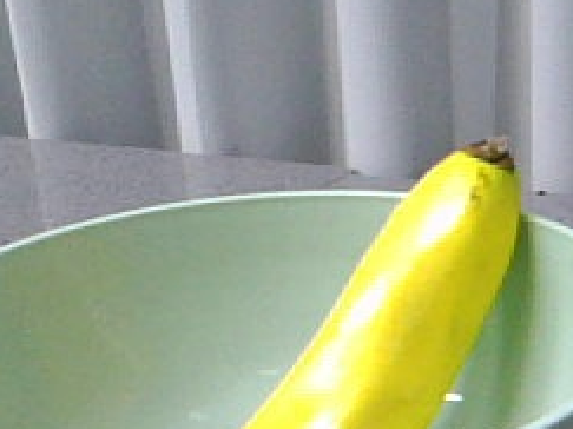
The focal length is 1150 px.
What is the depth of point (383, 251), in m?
0.346
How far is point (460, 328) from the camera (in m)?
0.342
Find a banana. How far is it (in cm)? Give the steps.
Pixel: (378, 342)
Edges: (328, 316), (439, 407)
Span in pixels = √((439 - 328)² + (407 - 316)²) = 144 px
Actual span ≈ 4.3 cm
Depth = focal length · actual span / span in pixels = 1150 · 4.3 / 144 = 34.3 cm
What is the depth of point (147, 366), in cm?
37.5
